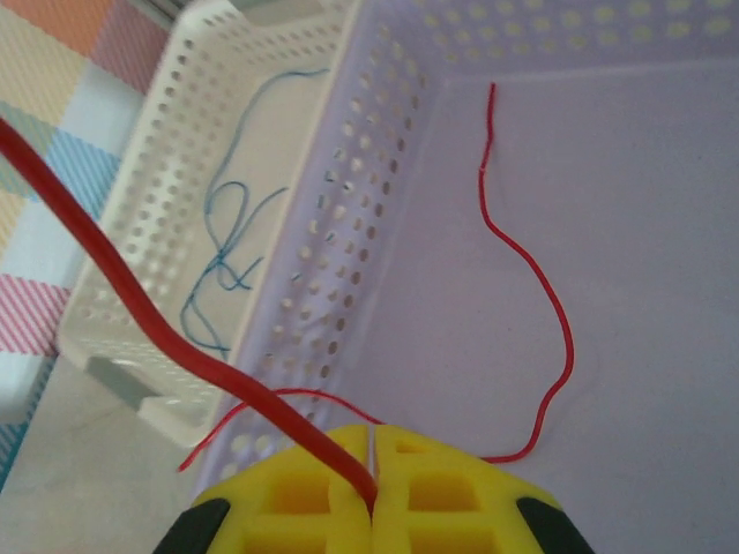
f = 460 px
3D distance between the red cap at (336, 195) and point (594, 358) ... Not in this picture.
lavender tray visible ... Yes.
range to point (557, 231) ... 23.4cm.
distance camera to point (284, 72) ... 40.3cm.
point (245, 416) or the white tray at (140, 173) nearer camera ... Point (245, 416).
